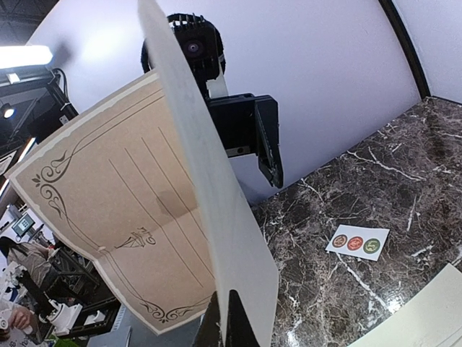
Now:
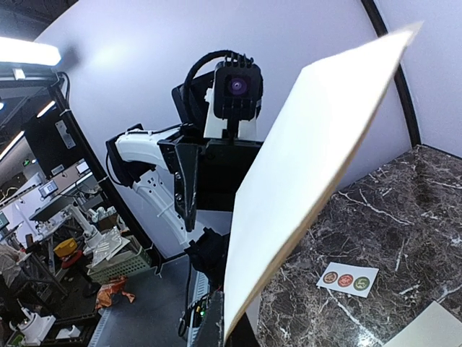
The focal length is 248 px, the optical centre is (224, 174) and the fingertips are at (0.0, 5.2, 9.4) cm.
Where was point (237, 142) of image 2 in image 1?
[211, 102]
